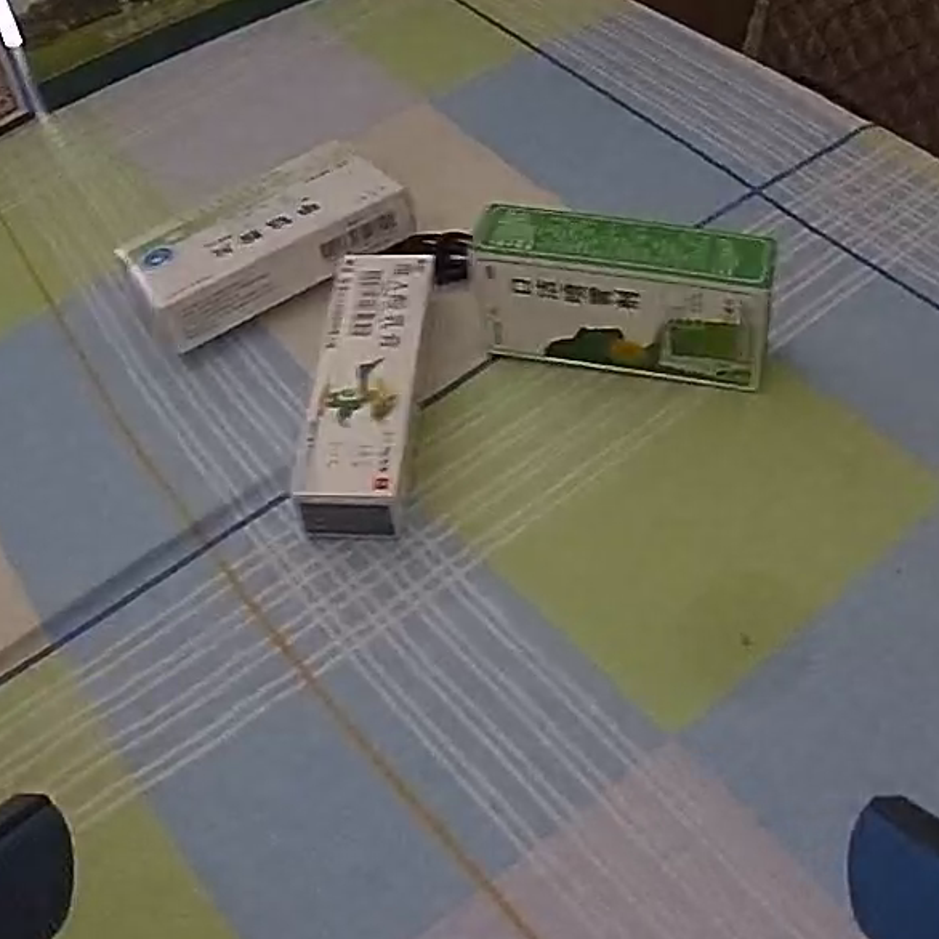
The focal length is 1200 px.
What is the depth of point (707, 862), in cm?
34.2
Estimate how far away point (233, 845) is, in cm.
36.6
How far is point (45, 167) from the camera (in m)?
0.613
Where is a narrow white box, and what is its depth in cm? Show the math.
Pixel: (346, 484)
Edge pixels: (313, 388), (414, 401)
Span in pixels = √((414 - 313)² + (401 - 388)²) = 102 px
True span ≈ 3.9 cm
Distance = focal length · true span / span in pixels = 1200 · 3.9 / 102 = 45.9 cm
